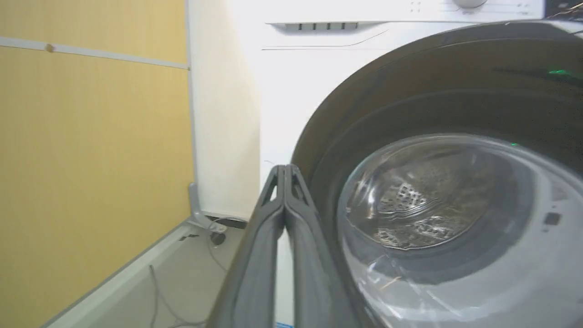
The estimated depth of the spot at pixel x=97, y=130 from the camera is 0.63 meters.
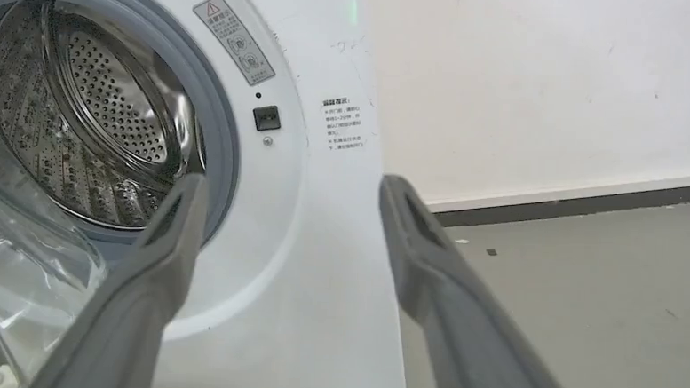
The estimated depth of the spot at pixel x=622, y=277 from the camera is 0.84 meters.
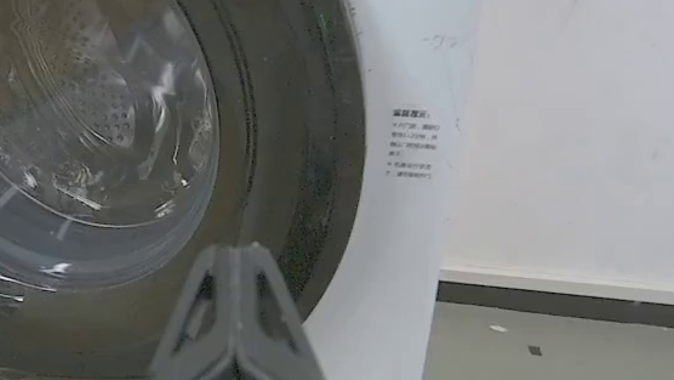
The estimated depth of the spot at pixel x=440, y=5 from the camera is 0.36 meters.
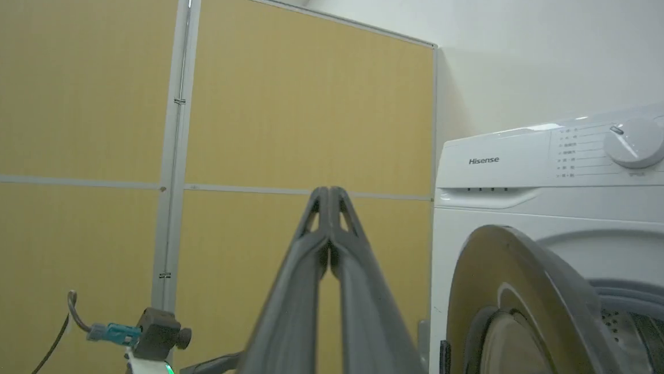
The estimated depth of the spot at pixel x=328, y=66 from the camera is 1.02 meters.
